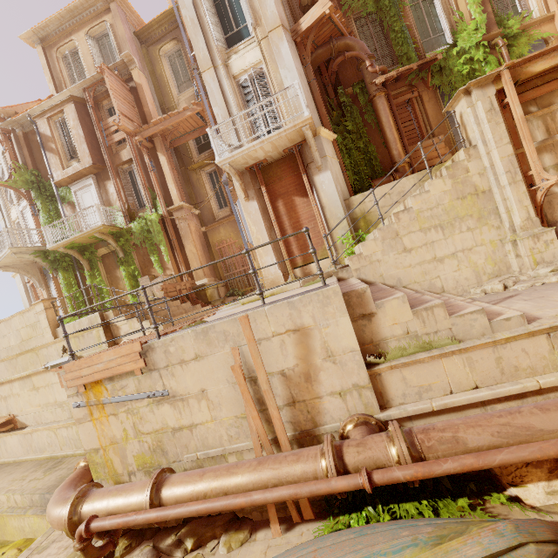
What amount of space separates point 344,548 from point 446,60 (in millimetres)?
14883

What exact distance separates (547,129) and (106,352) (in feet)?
33.9

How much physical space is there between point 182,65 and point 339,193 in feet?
48.6

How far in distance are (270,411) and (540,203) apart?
23.7 feet

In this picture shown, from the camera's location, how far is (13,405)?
11.6 metres

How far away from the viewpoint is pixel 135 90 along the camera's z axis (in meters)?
15.3

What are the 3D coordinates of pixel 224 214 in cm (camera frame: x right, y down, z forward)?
(-323, -380, 1656)

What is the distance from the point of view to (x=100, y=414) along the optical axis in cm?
511

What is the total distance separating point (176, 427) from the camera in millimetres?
4828

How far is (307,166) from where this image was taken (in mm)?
9562

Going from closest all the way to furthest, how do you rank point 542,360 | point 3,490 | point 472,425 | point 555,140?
1. point 472,425
2. point 542,360
3. point 555,140
4. point 3,490

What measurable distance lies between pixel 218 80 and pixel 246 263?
8.60 meters

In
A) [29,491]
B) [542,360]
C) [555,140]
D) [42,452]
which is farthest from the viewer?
[42,452]

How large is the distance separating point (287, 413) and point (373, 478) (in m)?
1.54

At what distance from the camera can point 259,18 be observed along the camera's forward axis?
9.75m

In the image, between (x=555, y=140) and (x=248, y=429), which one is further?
(x=555, y=140)

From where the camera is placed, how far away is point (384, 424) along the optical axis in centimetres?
417

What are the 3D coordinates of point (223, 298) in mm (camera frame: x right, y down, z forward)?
(-3018, 1070, 15211)

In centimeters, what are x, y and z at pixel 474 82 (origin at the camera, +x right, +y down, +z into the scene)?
(428, -430, 610)

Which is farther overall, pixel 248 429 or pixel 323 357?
pixel 248 429

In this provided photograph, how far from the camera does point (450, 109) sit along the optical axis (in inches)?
275

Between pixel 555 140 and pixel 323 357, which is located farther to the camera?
pixel 555 140

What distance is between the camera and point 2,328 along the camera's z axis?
451 inches
